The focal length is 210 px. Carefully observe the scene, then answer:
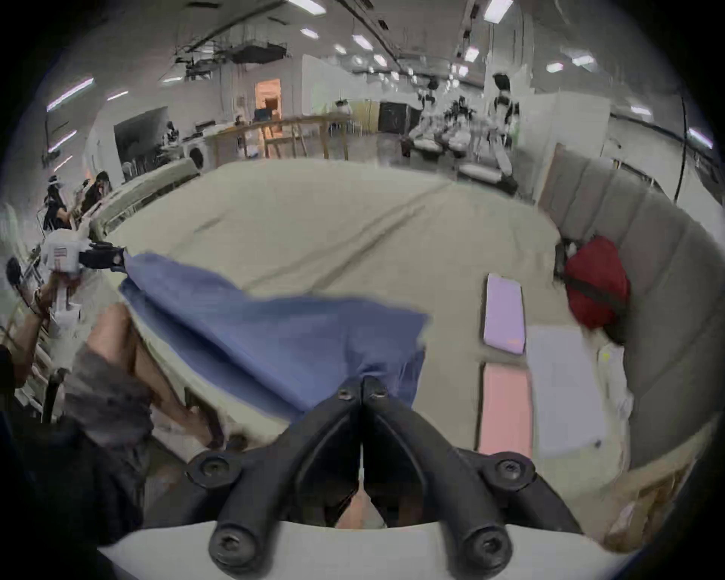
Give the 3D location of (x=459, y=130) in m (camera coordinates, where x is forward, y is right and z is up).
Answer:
(3.383, 2.041, 3.351)

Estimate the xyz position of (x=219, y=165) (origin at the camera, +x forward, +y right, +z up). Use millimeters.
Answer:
(2084, -1867, 1632)

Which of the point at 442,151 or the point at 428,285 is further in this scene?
the point at 442,151

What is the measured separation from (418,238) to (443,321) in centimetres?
22.2

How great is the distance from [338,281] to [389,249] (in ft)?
0.443

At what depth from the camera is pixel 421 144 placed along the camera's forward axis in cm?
290.2

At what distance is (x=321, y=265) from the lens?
1.213 ft

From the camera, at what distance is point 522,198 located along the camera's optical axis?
2.308 m

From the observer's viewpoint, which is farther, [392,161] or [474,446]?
[392,161]

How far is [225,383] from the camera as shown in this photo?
20.3cm

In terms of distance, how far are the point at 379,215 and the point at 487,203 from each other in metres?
0.467

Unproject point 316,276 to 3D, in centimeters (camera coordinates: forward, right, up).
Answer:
(35.0, -7.6, 2.3)

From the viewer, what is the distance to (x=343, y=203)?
1.864ft

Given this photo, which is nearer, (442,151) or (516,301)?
(516,301)

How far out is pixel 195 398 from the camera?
0.624ft

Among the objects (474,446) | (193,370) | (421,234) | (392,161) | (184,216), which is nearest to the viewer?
(474,446)

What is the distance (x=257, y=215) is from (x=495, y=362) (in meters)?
0.621

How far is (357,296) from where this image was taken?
12.57 inches

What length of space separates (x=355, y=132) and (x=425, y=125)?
415.0 cm

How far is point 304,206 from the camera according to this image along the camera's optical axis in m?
0.553

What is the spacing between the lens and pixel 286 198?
0.599 m

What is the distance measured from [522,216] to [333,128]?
255.17 inches

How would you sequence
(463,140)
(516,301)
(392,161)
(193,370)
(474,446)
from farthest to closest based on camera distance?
(463,140), (392,161), (516,301), (193,370), (474,446)
